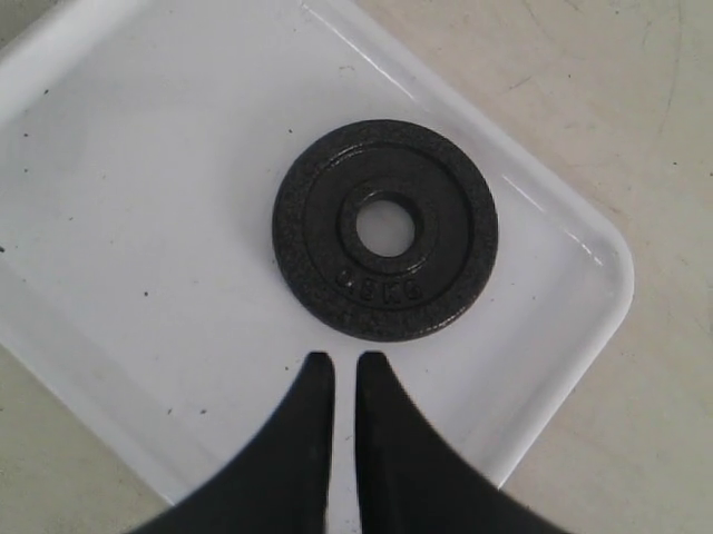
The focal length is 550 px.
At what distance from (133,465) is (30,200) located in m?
0.112

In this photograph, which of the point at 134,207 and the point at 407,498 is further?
the point at 134,207

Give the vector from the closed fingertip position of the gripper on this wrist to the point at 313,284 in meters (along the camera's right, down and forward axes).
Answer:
(-0.015, -0.016, 0.093)

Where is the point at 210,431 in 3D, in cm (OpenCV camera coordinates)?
(-5.5, 7.2, 21.1)

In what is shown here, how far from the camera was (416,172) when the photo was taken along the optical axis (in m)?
0.228

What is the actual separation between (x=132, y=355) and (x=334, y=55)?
15.4cm

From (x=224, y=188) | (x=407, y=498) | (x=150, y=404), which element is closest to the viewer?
(x=407, y=498)

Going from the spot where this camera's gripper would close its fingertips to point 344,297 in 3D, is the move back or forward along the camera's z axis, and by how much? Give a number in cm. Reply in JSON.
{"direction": "forward", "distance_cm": 9.5}

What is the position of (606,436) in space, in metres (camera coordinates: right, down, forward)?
(0.101, 0.078, 0.223)

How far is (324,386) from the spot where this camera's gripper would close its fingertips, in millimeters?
24

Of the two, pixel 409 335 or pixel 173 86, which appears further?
pixel 173 86

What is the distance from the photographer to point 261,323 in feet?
0.723

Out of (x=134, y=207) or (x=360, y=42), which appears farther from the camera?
(x=360, y=42)

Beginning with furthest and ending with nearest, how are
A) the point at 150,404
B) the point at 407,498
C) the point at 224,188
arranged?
the point at 224,188
the point at 150,404
the point at 407,498

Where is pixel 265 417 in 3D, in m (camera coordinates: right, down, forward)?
(-0.034, 0.068, 0.213)

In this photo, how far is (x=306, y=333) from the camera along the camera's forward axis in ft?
0.725

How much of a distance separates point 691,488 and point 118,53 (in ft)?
0.979

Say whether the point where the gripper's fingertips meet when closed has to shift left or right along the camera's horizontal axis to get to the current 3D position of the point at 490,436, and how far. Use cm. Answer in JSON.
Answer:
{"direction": "right", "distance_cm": 5.4}

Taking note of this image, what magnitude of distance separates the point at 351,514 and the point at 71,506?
0.336 ft

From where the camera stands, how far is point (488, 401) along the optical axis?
0.725 ft

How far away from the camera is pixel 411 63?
24.8 centimetres

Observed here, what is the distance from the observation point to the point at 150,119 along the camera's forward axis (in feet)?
0.771

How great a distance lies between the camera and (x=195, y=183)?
0.231 m

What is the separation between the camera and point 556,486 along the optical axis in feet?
0.712

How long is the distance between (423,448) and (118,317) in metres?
0.172

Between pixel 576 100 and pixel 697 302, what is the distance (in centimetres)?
10.3

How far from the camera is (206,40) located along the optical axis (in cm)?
24.5
